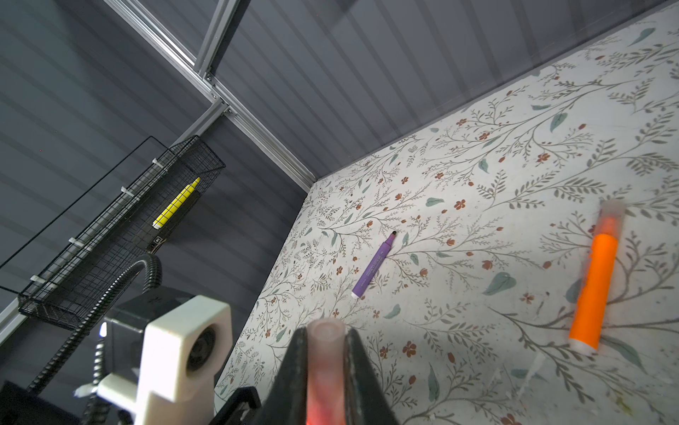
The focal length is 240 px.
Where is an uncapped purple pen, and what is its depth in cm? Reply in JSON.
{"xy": [375, 265], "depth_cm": 38.7}
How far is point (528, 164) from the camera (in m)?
0.310
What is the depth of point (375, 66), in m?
0.527
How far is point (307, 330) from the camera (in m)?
0.087
